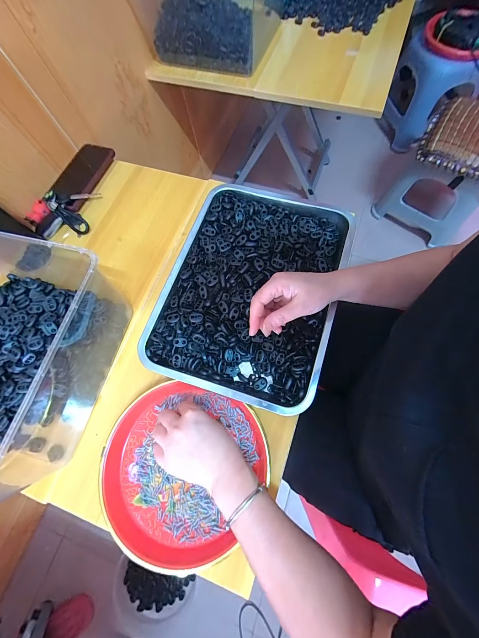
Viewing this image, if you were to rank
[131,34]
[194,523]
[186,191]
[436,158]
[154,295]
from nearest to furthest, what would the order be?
[194,523], [154,295], [186,191], [131,34], [436,158]

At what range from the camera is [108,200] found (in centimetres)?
56.7

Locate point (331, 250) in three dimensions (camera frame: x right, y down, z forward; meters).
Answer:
(0.161, -0.120, 0.438)

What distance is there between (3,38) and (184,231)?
0.444 metres

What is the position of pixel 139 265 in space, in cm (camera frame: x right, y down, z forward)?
(-19.1, -10.3, 50.2)

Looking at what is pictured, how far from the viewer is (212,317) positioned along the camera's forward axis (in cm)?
38.3

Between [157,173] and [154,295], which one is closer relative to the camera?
[154,295]

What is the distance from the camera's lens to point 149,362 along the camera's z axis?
0.385 m

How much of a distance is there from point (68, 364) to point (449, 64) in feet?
8.940

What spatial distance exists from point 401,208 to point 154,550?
144.2 cm

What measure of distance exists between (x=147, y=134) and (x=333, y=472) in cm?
104.2

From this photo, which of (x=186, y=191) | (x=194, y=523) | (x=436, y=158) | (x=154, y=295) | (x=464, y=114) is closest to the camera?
(x=194, y=523)

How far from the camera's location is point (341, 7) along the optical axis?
3.916ft

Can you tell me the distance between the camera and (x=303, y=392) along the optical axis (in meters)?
0.353

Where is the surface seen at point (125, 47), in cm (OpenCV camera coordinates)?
(-29.7, -71.0, 68.2)

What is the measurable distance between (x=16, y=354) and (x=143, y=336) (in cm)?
18.9

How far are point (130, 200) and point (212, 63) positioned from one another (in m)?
0.576

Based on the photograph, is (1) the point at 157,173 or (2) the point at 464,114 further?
(2) the point at 464,114

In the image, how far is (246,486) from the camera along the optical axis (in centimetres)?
27.7

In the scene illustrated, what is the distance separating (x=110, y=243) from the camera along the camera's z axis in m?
0.518

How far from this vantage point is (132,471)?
0.373 meters

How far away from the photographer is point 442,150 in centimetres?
94.3

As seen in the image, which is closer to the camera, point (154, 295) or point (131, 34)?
point (154, 295)
